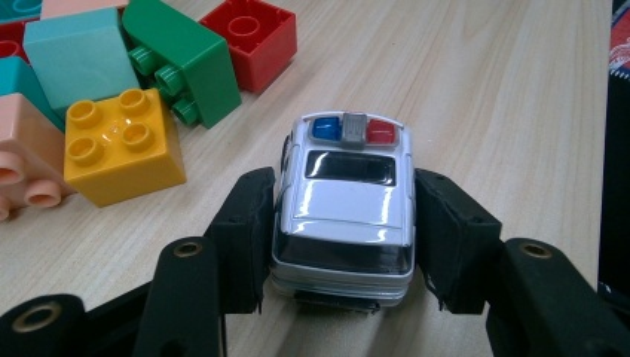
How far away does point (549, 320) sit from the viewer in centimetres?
4.8

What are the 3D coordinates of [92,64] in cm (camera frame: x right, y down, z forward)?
(-8.0, -4.1, 11.6)

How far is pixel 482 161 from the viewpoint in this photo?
4.92 inches

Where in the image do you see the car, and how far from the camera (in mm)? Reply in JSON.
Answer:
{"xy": [345, 216], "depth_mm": 75}

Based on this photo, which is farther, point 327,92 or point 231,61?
point 327,92

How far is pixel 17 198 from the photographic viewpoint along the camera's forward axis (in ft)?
0.353

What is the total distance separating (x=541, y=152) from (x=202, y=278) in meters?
0.133

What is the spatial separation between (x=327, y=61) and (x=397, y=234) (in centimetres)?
10.6

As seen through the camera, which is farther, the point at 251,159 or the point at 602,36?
the point at 602,36

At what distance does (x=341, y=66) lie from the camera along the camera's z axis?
15.2 cm

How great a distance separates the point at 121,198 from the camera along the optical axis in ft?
0.373

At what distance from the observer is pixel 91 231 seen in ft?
0.362

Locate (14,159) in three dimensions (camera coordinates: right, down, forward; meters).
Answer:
(-0.087, -0.005, 0.093)

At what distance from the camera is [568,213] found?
0.114 meters

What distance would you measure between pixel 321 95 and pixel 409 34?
6.2 cm

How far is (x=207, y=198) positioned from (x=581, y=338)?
0.347 feet

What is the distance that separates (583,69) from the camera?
0.495 ft
